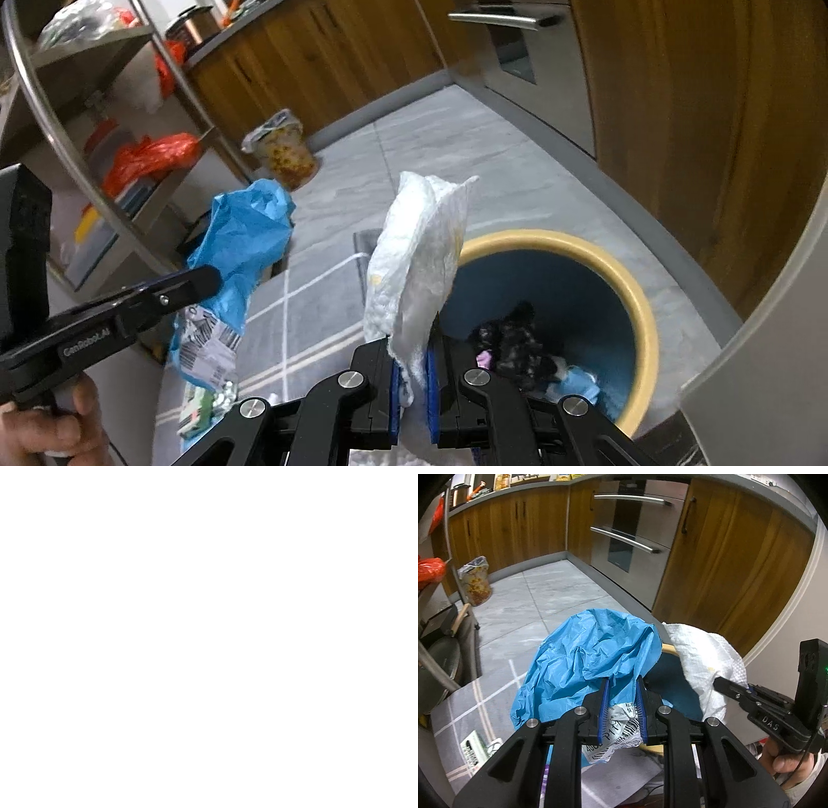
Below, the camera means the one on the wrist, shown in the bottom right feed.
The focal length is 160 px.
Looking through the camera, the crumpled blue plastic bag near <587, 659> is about 13.8 centimeters away.
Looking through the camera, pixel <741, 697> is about 12.6 centimeters away.
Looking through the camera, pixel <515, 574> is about 105.6 centimeters away.
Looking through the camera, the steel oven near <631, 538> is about 61.5 centimeters away.
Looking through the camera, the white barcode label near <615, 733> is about 9.3 centimeters away.
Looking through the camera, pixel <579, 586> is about 100.0 centimeters away.
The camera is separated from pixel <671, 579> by 55.7 centimeters.
